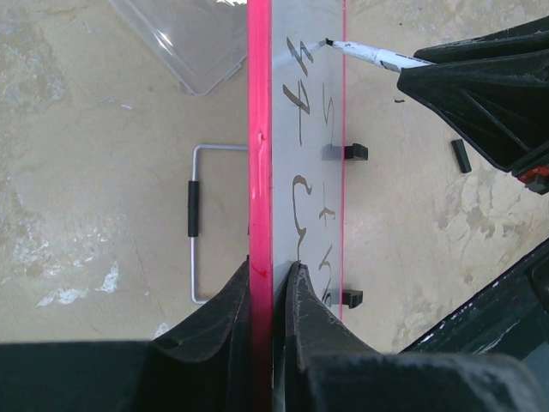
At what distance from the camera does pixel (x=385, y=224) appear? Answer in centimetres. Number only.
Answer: 40.6
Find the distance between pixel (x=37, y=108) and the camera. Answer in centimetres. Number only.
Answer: 32.2
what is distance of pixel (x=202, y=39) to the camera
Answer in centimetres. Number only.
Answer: 34.8
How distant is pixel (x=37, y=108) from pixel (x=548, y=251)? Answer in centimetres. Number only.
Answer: 59.0
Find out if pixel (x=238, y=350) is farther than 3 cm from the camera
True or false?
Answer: True
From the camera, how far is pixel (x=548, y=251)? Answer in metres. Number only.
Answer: 0.455
